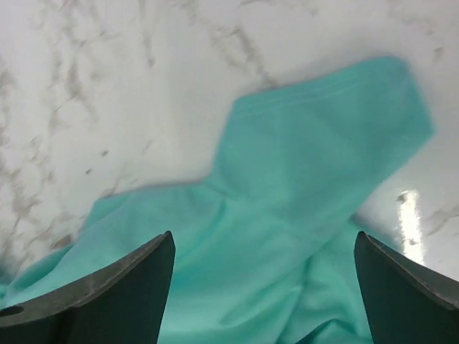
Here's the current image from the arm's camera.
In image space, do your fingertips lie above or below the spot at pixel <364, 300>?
Above.

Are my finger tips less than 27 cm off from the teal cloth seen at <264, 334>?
Yes.

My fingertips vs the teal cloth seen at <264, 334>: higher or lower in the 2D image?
Higher.

